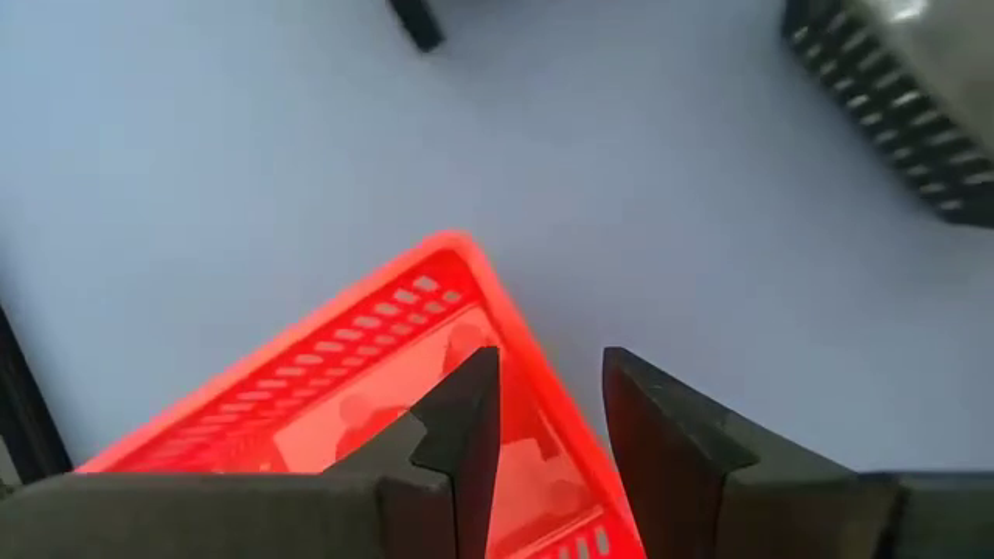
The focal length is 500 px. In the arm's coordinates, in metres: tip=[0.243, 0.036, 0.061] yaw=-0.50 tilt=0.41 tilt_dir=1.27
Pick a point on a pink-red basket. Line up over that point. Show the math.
Pink-red basket: pixel (359, 406)
Where the gripper would land: (547, 346)
Gap right in the image ≈ -0.069 m
Gap up in the image ≈ -0.022 m
Image right, in the arm's axes = (cos(yaw), sin(yaw)) = (cos(-0.50), sin(-0.50)) = (0.878, -0.479)
Image up, in the arm's axes = (-sin(yaw), cos(yaw)) = (0.479, 0.878)
Move = gap right × image right + gap up × image up = -0.069 × (0.878, -0.479) + (-0.022) × (0.479, 0.878) = (-0.071, 0.014) m
Goal = tip + move = (0.243, 0.036) + (-0.071, 0.014) = (0.172, 0.050) m
Distance to move = √((-0.071)² + 0.014²) = 0.072 m
Lined up to begin with (within 0.02 m)? 0.072 ≥ 0.02, so no
